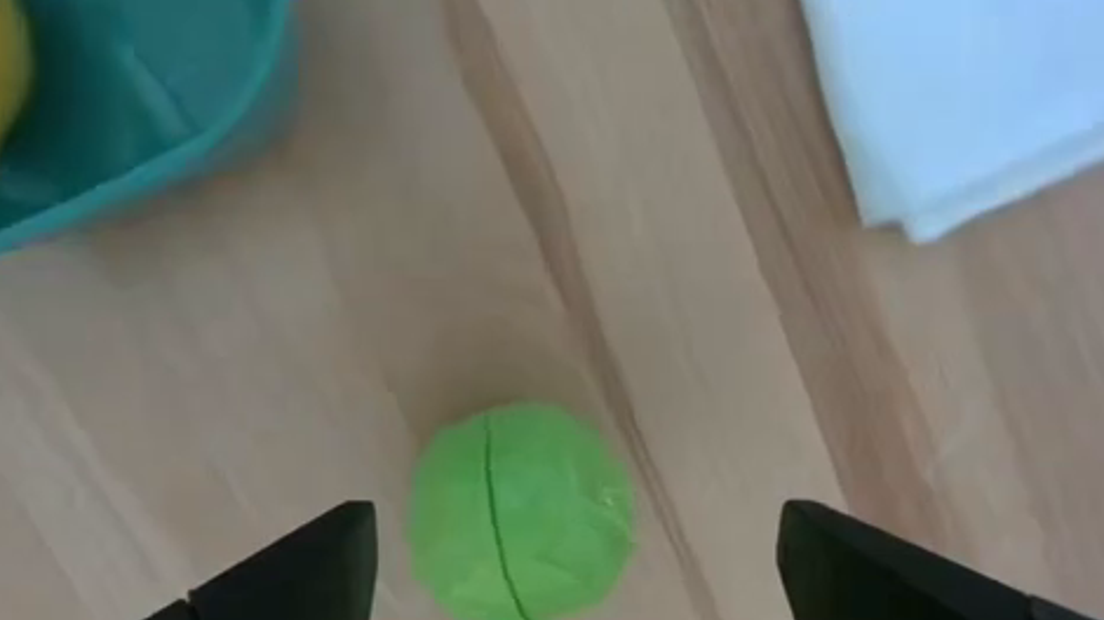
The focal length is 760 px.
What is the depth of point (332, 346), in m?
0.18
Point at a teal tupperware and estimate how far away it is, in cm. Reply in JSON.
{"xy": [163, 95], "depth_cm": 16.4}
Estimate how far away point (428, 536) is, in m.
0.16
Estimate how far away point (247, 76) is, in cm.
16.4
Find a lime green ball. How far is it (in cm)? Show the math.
Pixel: (522, 499)
Edges: (409, 517), (630, 517)
Span in pixels = 630 − 409 = 221 px
Actual span ≈ 4.8 cm
Depth = focal length × actual span ÷ span in pixels = 760 × 4.8 ÷ 221 = 16.5 cm
